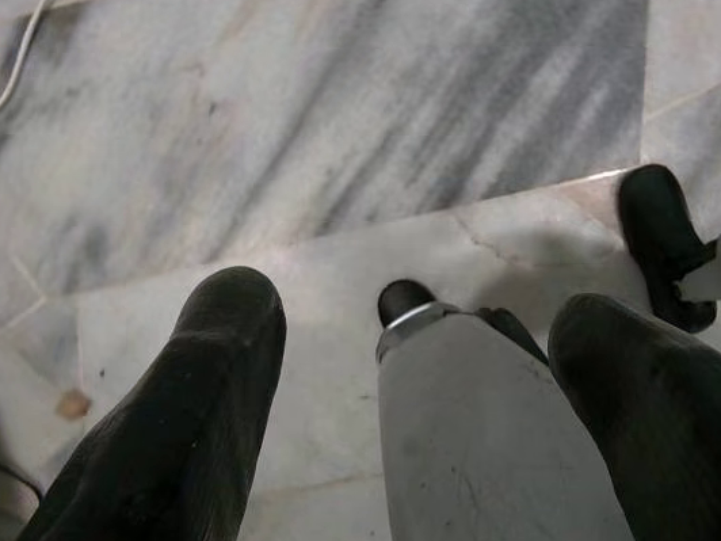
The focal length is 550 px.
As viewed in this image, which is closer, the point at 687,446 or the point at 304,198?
the point at 687,446

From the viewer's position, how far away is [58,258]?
667 mm

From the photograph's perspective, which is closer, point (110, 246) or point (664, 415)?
point (664, 415)

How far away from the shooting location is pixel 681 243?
0.57 metres

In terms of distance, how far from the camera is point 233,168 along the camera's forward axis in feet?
2.12

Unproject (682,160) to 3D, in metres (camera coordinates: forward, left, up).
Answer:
(0.606, -0.366, 0.125)

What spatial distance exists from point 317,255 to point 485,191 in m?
0.21

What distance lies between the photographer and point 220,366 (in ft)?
0.23

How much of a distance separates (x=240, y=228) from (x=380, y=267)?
16.9 cm

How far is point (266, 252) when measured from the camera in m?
0.65

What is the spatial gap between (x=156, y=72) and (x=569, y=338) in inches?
25.73

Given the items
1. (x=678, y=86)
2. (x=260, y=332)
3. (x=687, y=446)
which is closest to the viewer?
(x=687, y=446)

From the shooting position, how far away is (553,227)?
2.038ft

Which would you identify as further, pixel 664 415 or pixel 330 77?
pixel 330 77

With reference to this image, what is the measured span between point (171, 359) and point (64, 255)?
0.68 m

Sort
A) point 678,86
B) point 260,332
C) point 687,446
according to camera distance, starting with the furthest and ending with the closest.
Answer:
point 678,86 > point 260,332 > point 687,446

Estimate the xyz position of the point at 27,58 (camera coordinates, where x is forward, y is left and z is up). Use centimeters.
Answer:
(65.2, 37.9, 24.1)

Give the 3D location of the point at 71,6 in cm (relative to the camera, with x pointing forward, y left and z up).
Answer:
(64.4, 32.6, 29.8)

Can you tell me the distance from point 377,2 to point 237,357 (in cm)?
62.9

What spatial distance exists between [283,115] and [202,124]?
9.4 cm

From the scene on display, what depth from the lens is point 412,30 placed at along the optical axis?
2.027 ft

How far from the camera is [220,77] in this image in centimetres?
63.9

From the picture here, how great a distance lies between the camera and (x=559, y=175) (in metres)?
0.62
